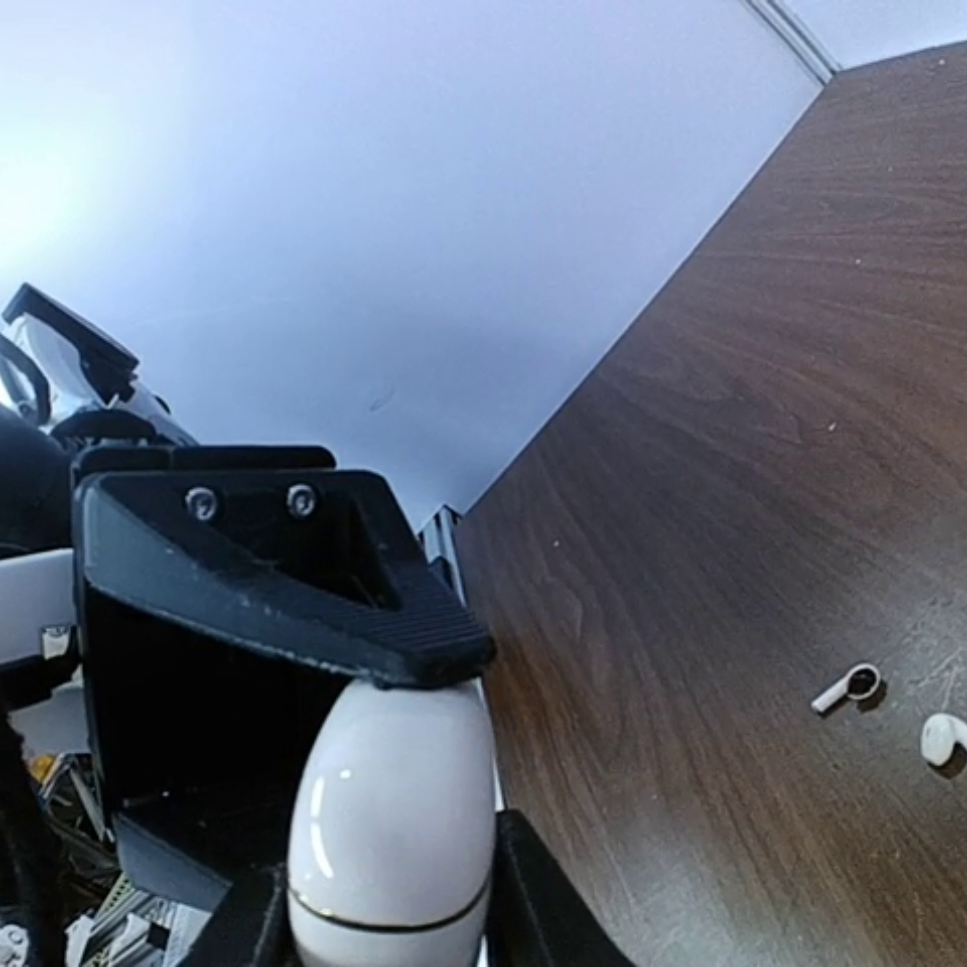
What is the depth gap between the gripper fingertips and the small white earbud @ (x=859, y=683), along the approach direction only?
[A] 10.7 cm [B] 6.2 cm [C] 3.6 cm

A

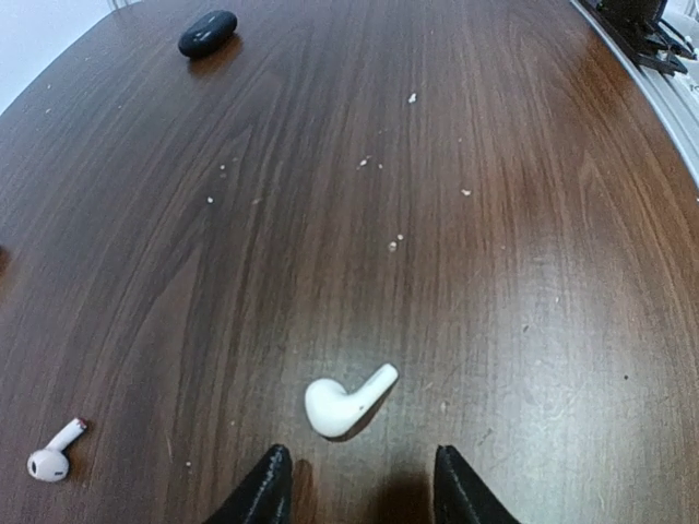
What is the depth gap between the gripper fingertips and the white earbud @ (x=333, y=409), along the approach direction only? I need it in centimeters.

1.8 cm

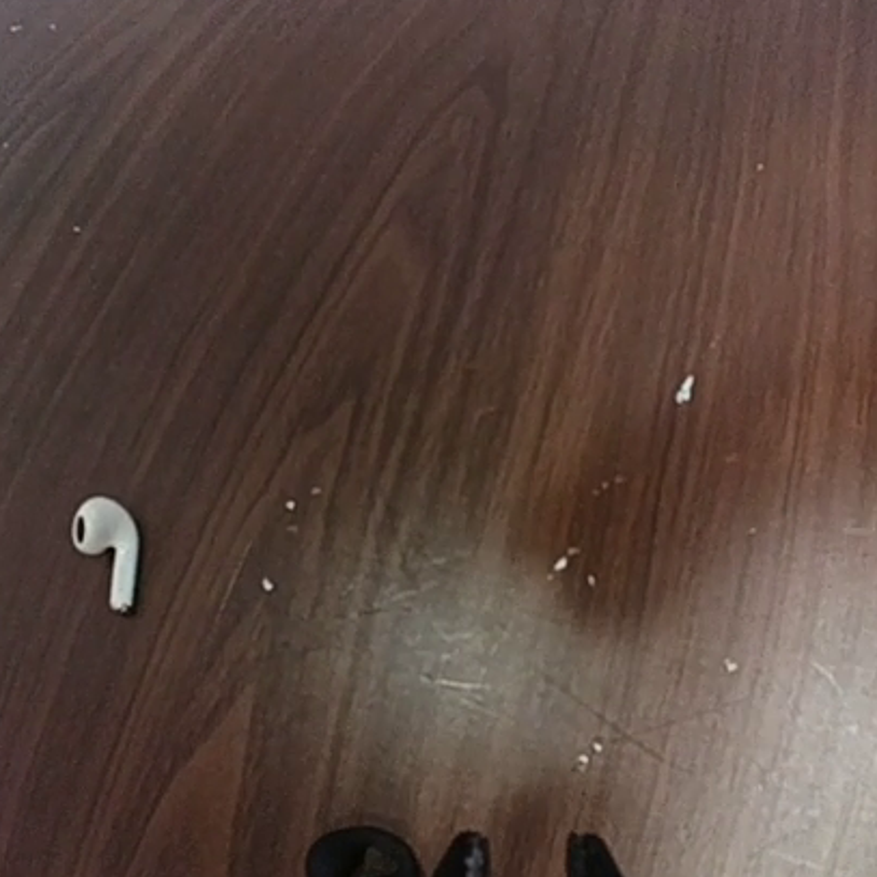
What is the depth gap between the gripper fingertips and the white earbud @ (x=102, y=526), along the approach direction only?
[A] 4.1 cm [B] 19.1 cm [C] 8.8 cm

C

